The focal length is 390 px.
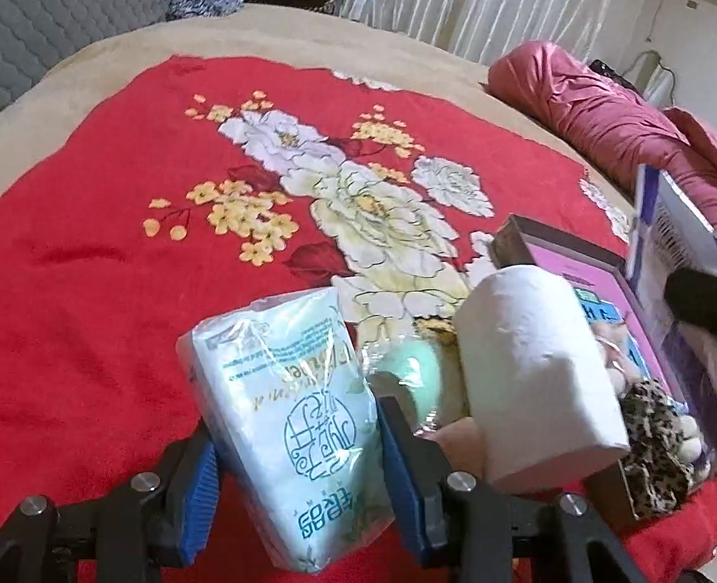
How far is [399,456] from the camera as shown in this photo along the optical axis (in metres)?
0.089

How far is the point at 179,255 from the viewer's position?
247 mm

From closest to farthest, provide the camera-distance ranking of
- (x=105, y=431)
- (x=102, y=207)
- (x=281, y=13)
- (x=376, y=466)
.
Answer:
1. (x=376, y=466)
2. (x=105, y=431)
3. (x=102, y=207)
4. (x=281, y=13)

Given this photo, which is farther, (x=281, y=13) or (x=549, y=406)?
(x=281, y=13)

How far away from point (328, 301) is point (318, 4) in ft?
6.498

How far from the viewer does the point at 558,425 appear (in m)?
0.166

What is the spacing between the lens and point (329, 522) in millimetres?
90

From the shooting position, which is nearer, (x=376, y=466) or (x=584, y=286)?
(x=376, y=466)

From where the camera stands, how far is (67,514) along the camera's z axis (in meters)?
0.056

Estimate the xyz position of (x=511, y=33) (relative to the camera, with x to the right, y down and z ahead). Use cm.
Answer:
(122.4, -193.3, 230.8)

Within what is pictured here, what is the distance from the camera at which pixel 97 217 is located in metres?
0.243

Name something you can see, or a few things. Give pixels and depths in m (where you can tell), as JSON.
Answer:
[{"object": "red blanket", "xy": [55, 307], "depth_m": 0.185}, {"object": "white paper roll", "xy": [530, 370], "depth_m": 0.189}, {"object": "pale blue tissue pack", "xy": [290, 403], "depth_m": 0.096}, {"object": "crumpled pink quilt", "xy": [626, 130]}]

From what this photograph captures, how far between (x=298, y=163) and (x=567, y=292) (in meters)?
0.291

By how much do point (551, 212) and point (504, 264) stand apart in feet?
0.769

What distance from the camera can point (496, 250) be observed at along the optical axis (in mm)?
378

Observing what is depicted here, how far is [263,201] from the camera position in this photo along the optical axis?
316 mm

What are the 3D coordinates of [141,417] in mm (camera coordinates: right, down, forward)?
(-108, 64, 167)

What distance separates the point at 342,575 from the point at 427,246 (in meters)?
0.272
